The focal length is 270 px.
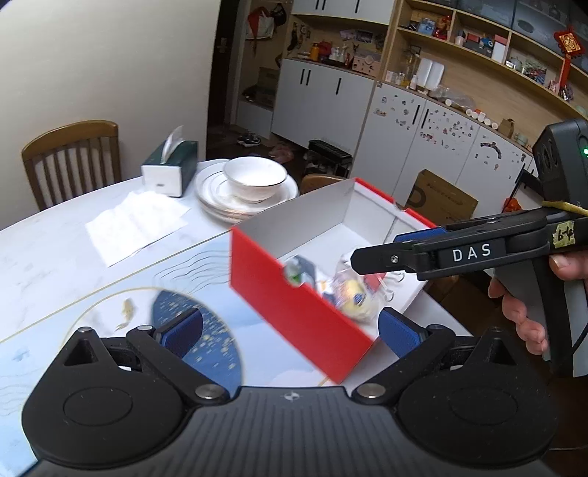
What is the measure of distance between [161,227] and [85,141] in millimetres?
844

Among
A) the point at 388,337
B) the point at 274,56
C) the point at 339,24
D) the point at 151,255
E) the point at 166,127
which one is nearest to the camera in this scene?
the point at 388,337

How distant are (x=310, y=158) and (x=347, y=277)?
2.185 meters

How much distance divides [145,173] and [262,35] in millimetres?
2807

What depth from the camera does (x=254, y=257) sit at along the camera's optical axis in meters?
0.316

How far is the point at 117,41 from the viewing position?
0.712 m

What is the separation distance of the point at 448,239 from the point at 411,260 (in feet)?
0.096

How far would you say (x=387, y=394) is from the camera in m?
0.056

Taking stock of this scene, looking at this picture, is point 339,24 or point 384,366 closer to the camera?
point 384,366

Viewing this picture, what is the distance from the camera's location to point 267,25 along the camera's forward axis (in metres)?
2.275

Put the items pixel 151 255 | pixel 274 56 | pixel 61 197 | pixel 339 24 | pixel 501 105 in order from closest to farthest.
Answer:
pixel 151 255 < pixel 61 197 < pixel 501 105 < pixel 339 24 < pixel 274 56

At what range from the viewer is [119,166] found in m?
0.973

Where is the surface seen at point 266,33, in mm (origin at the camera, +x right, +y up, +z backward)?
(-267, 2293, -2330)

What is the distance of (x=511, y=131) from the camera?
1.288 metres

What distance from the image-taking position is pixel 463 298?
1.595 meters

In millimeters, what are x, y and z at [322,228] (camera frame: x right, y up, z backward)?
(59, 30, -513)

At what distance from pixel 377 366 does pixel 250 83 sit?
311.1cm

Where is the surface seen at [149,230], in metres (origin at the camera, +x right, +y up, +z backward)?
(-0.253, 0.026, -0.447)

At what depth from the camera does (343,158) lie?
207.9cm

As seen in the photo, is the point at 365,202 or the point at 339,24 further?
the point at 339,24

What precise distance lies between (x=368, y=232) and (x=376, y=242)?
0.97 inches

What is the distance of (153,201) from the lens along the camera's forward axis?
504 mm

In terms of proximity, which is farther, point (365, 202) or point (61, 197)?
point (61, 197)
